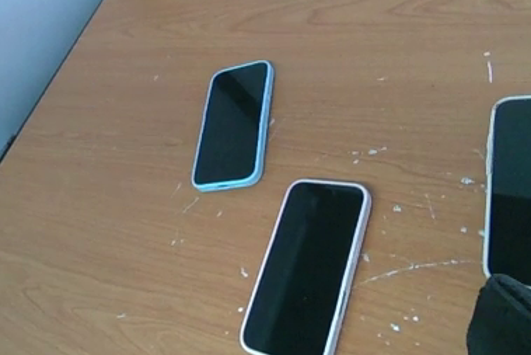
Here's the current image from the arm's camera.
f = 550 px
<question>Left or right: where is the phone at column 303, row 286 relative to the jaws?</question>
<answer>Right, that's it.</answer>
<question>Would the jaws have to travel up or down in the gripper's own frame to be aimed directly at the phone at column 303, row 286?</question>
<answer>The gripper should go down.</answer>
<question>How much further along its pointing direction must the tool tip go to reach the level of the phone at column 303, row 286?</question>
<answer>Estimated 24.2 cm.</answer>
